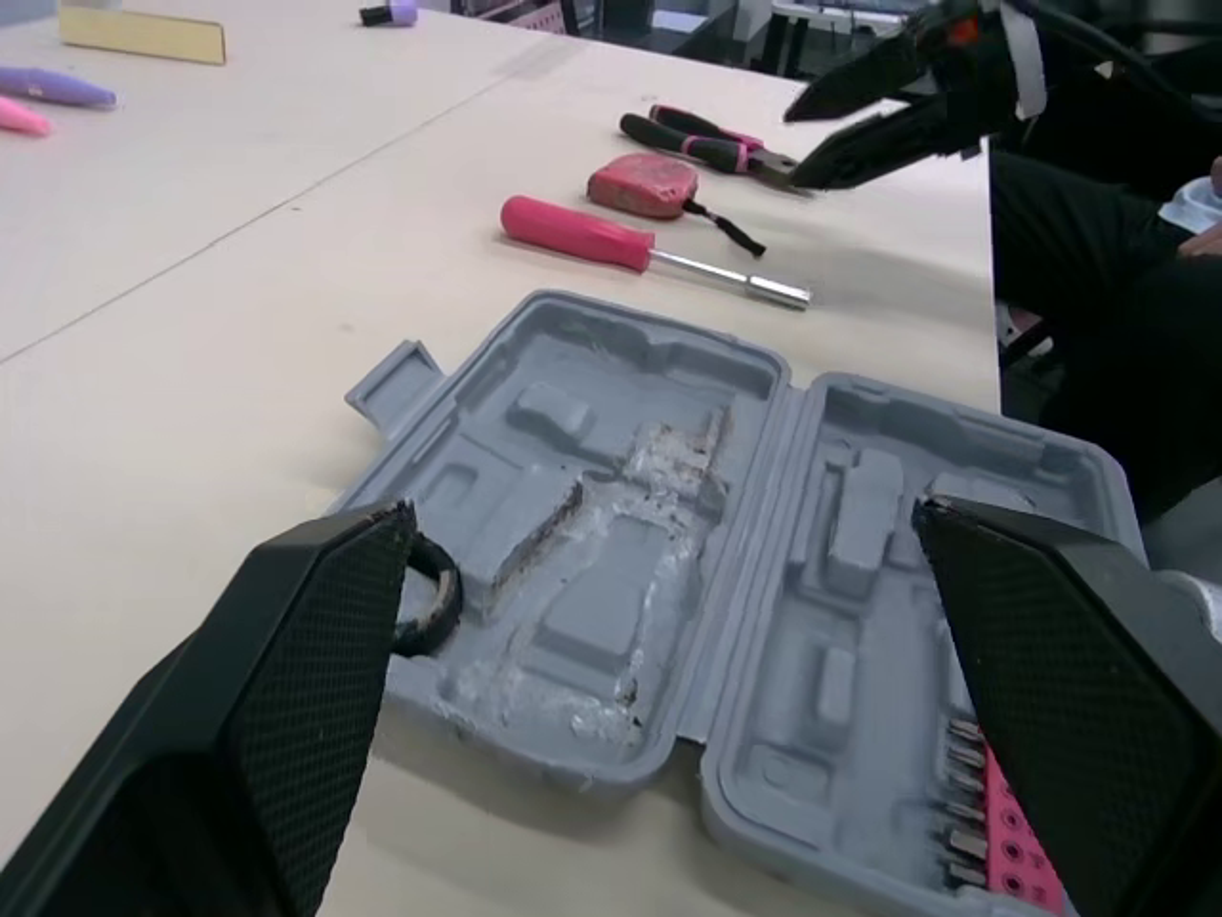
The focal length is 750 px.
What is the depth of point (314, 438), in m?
0.284
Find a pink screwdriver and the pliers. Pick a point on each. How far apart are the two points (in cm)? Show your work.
Pink screwdriver: at (531, 220), depth ≈ 40.8 cm
Pliers: at (676, 132), depth ≈ 53.5 cm
Gap in the image plane ≈ 13.8 cm
Depth gap = 53.5 - 40.8 = 12.7 cm
Straight-line distance = sqrt(gap in the image plane^2 + depth gap^2) = sqrt(13.8^2 + 12.7^2) = 18.8 cm
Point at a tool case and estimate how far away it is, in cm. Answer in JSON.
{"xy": [676, 530], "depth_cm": 25.5}
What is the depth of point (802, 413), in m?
0.289
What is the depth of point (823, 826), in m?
0.172
